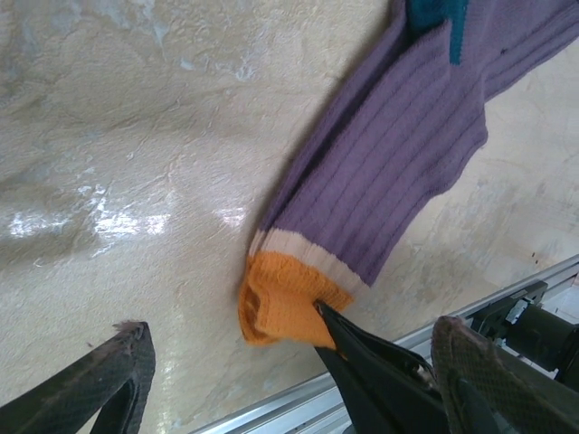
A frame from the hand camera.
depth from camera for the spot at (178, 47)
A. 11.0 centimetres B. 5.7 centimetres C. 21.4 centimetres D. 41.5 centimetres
A
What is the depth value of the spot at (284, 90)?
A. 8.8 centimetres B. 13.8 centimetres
B
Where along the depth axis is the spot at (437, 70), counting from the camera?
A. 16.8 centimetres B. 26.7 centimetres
A
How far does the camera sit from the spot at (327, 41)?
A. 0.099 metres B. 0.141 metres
B
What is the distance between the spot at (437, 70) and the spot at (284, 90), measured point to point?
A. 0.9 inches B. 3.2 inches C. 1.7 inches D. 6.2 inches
B
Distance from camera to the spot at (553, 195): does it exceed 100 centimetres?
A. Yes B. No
B
